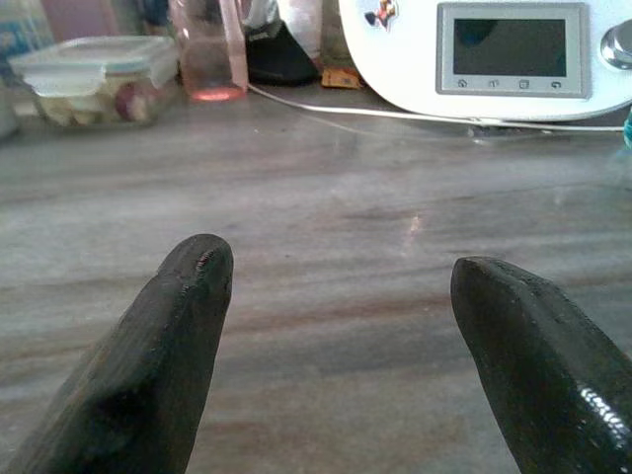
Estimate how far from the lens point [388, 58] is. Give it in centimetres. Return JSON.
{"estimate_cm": 34.7}
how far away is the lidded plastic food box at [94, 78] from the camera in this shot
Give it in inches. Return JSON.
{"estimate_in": 12.9}
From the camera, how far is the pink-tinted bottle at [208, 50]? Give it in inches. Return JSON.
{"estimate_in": 17.3}
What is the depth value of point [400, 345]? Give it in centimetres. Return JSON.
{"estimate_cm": 14.6}
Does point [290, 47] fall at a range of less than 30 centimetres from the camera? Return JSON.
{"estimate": false}
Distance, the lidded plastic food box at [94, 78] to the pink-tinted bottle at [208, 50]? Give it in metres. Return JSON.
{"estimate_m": 0.148}
